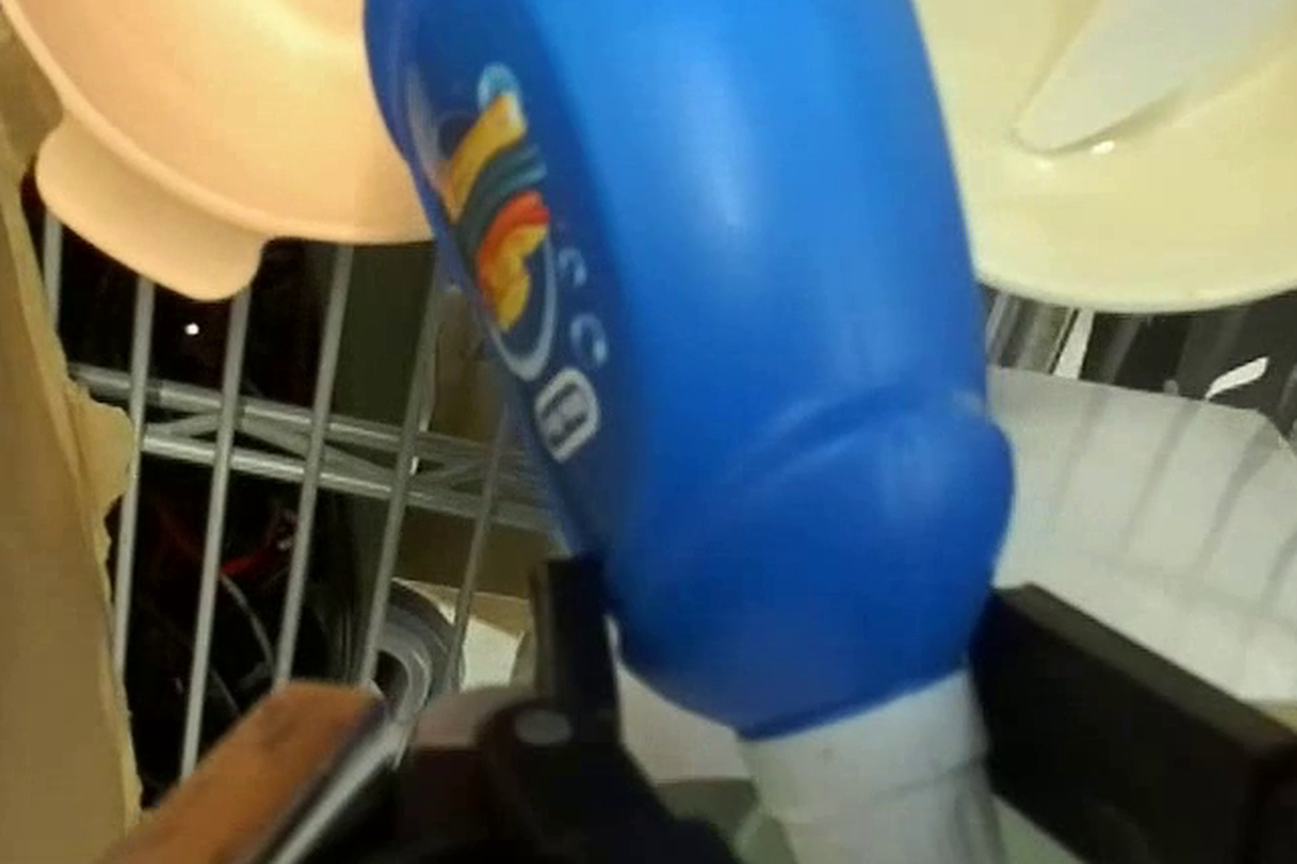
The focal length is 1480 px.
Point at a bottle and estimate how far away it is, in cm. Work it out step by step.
Pixel: (652, 77)
Edge pixels: (527, 437), (967, 247)
Size in pixels = √((967 − 527)² + (437 − 247)²) = 479 px
Real size ≈ 5.0 cm
Depth = focal length × real size ÷ size in pixels = 1480 × 5.0 ÷ 479 = 15.4 cm
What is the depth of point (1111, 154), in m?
0.269
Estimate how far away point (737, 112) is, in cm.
14.2
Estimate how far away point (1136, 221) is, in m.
0.253
